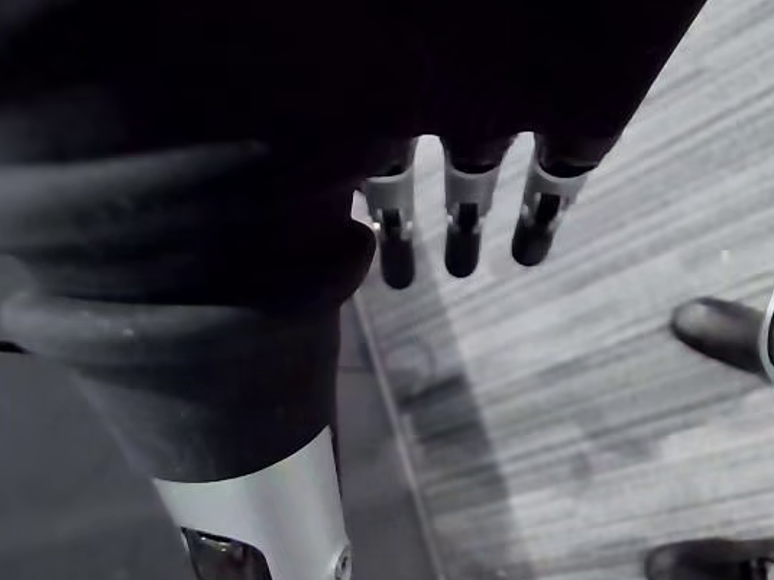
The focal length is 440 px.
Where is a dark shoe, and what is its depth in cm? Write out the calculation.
Pixel: (716, 327)
Edge pixels: (713, 359), (732, 303)
Size in pixels = sqrt((732 - 713)^2 + (359 - 303)^2) = 59 px
Actual size ≈ 6.8 cm
Distance = focal length * actual size / size in pixels = 440 * 6.8 / 59 = 50.7 cm
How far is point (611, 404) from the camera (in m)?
0.57
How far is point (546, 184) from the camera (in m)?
0.12
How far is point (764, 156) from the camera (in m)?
0.51
